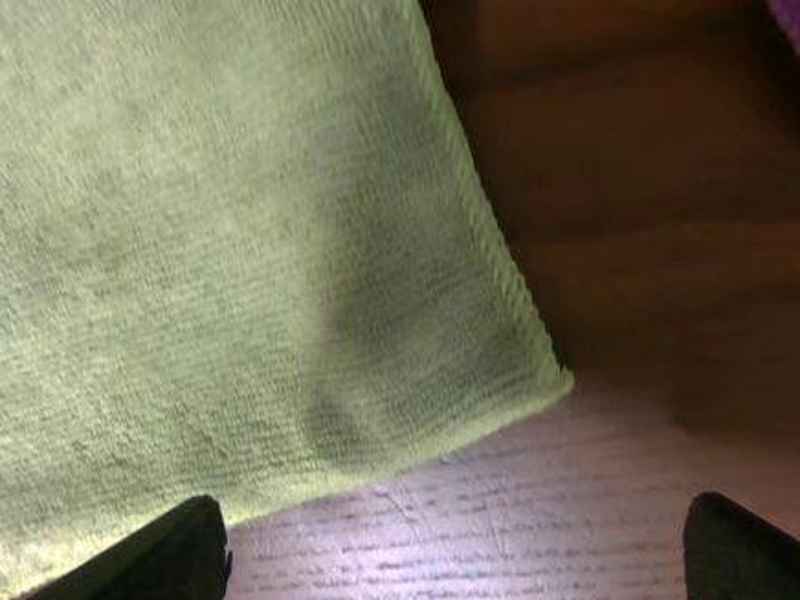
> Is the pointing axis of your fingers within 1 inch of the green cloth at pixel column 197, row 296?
No
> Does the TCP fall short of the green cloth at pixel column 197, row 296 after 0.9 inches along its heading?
Yes
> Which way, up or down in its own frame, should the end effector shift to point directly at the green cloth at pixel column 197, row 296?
Up
